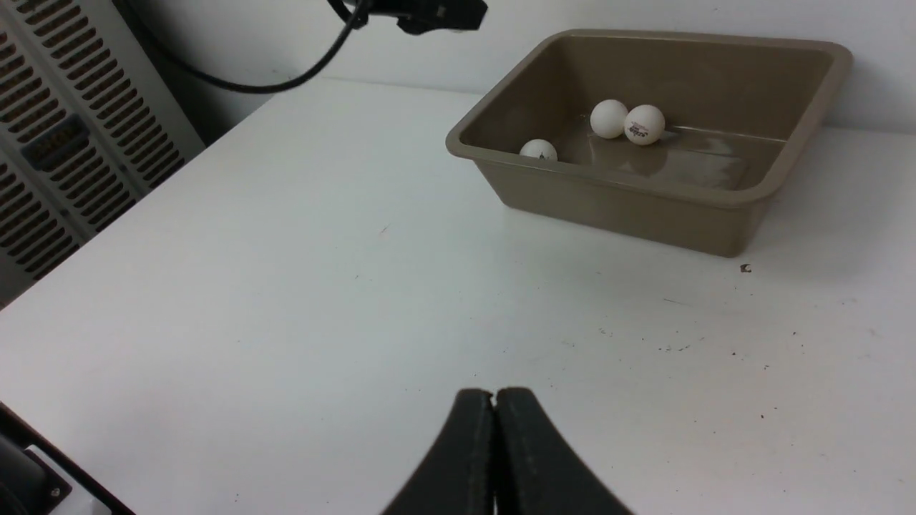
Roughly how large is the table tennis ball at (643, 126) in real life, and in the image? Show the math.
Real size ≈ 4.0 cm
Edge pixels: (635, 143), (653, 106)
Apparent size = √((653 - 635)² + (143 - 106)²) = 41 px
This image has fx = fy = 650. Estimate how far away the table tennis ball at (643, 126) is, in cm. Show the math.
Depth = focal length × real size / apparent size = 650 × 4.0 / 41 = 63.4 cm
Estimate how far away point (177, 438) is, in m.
0.56
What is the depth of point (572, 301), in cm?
55.5
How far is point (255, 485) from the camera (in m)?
0.51
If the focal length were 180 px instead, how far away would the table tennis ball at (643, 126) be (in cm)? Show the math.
Depth = focal length × real size / apparent size = 180 × 4.0 / 41 = 17.6 cm
